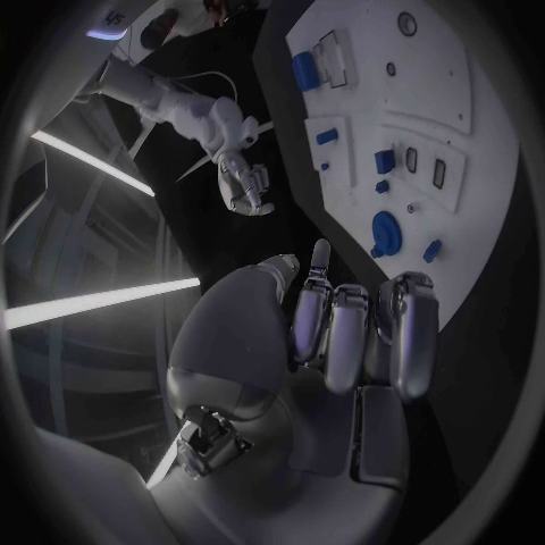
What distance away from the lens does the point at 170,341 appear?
148.3 cm

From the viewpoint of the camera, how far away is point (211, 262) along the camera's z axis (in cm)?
114.2

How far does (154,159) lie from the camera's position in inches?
30.66

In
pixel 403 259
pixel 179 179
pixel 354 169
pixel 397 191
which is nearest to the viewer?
pixel 397 191

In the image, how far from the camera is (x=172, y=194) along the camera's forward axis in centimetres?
91.9

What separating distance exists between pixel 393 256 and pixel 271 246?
33.64 inches

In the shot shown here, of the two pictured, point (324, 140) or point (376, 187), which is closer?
point (376, 187)

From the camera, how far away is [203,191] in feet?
3.045

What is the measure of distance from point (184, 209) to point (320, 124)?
1061 millimetres

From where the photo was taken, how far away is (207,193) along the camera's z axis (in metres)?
0.937

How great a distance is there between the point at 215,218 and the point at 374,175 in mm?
1004

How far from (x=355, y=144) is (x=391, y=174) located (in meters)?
0.080

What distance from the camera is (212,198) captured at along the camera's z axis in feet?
3.122

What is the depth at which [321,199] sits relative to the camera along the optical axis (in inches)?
18.11

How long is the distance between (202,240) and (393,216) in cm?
115.1

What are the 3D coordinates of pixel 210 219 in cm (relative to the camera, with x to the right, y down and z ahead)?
(-45.1, -30.0, 100.4)

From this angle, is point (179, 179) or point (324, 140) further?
point (179, 179)

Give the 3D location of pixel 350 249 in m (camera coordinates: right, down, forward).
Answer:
(0.213, -0.054, 0.407)

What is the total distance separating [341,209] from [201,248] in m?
1.056

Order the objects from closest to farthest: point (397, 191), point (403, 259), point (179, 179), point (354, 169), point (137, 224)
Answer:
point (397, 191) < point (403, 259) < point (354, 169) < point (179, 179) < point (137, 224)

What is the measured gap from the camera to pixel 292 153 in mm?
519

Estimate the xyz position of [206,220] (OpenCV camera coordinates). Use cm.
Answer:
(-48.8, -29.6, 100.7)

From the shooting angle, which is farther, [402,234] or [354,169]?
[354,169]
